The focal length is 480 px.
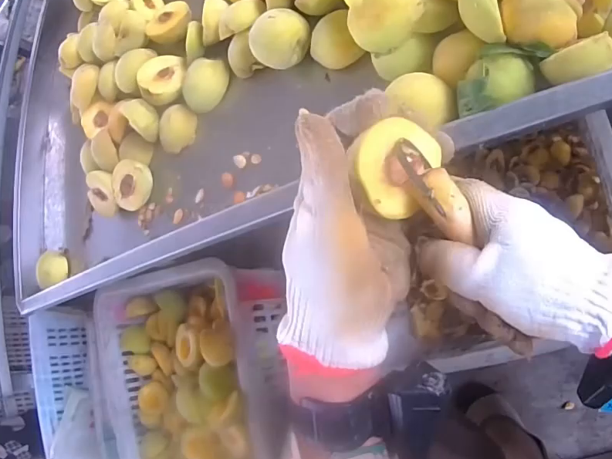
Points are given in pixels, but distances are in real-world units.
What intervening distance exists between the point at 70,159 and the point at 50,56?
0.800 ft

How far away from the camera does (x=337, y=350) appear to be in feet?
0.84

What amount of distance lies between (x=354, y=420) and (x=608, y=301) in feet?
0.52

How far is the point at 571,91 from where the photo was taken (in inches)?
10.34

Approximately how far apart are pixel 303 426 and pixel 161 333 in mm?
545

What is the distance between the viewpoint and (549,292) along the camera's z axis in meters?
0.20

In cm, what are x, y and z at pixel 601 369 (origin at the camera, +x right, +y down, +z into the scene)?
(16.5, 8.4, 22.5)

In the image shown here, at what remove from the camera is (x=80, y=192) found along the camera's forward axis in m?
0.65

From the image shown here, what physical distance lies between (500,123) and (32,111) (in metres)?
0.79

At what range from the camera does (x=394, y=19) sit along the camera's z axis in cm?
33.8

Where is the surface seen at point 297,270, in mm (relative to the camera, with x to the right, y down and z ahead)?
(-5, 22, 257)

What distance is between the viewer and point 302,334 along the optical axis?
0.26m

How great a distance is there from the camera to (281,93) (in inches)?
18.30

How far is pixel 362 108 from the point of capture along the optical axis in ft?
0.84

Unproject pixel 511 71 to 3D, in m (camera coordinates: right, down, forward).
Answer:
(0.140, -0.112, 0.296)

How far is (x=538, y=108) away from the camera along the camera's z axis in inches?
10.80

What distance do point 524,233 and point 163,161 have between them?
1.452 ft
